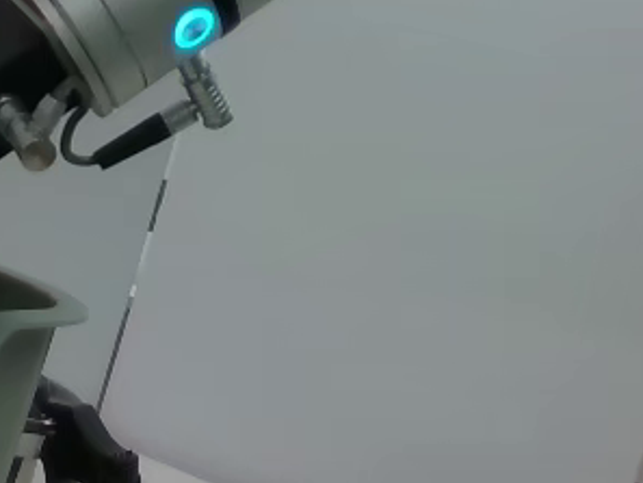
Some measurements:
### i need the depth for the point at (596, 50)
about 938 mm

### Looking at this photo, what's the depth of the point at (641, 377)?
about 923 mm

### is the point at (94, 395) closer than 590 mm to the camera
no

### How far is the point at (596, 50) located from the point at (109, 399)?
about 452 mm

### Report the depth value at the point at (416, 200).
about 968 mm

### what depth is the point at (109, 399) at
about 1030 mm

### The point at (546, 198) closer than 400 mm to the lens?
no

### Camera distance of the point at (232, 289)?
about 1003 mm

